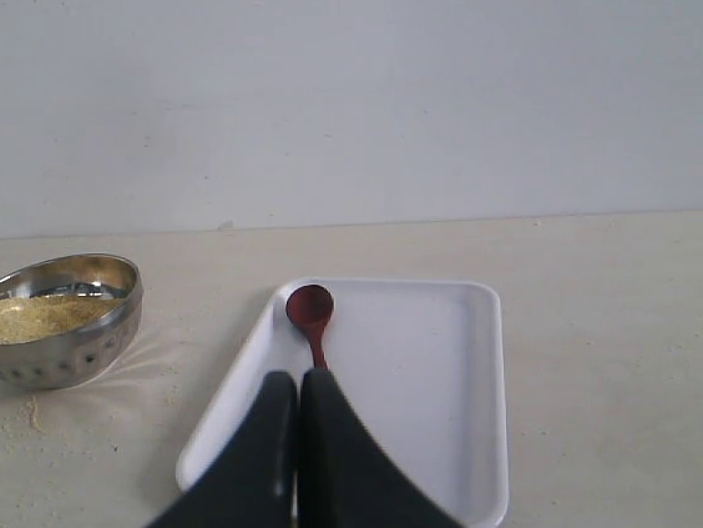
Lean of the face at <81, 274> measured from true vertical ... 37 deg
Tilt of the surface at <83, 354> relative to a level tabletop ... 67 deg
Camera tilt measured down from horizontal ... 28 deg
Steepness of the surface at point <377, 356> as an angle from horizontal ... 0 deg
